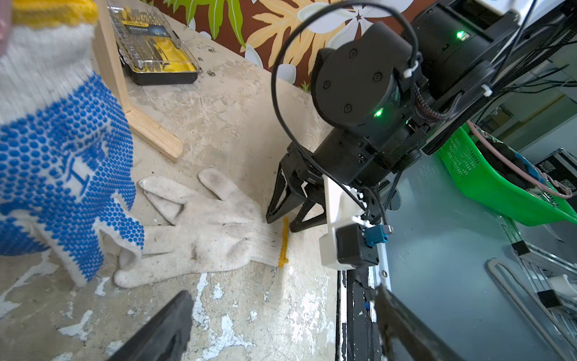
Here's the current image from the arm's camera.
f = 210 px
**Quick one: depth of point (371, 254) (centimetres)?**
19.6

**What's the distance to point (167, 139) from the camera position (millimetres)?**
310

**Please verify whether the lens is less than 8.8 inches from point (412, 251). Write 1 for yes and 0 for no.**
0

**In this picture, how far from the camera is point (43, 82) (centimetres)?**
10.1

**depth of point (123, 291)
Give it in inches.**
8.1

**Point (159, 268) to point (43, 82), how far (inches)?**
7.1

